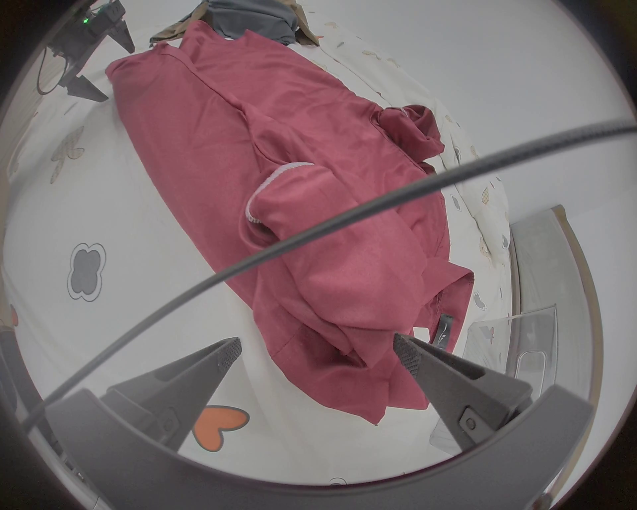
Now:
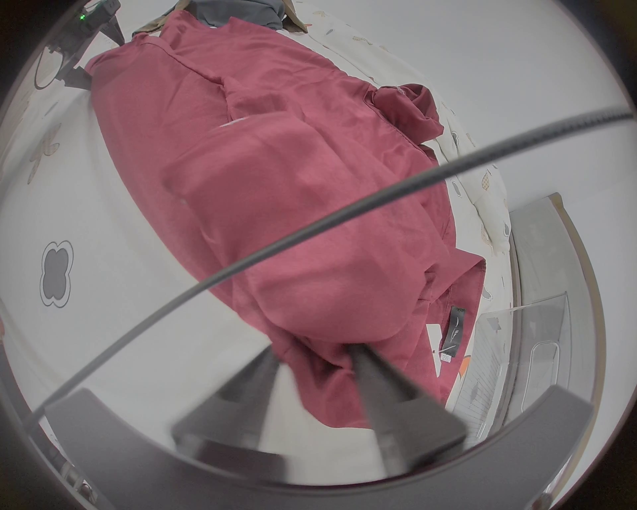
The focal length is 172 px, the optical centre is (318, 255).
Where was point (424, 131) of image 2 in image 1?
[424, 151]
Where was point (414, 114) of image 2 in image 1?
[415, 136]
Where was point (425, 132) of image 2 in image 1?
[426, 151]
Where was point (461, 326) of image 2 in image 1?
[448, 331]
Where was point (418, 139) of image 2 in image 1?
[419, 158]
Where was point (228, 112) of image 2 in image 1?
[252, 140]
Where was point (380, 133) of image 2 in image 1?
[383, 154]
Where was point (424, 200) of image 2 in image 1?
[421, 216]
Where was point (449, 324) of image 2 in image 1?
[437, 329]
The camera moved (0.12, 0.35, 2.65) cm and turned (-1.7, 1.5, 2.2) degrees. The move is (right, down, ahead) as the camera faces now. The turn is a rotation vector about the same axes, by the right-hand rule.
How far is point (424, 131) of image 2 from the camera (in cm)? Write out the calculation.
In image 1: (424, 151)
Lens distortion: too large to triangulate
Estimated depth ≈ 20.2 cm
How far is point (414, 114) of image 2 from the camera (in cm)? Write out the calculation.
In image 1: (415, 136)
Lens distortion: too large to triangulate
Estimated depth ≈ 18.0 cm
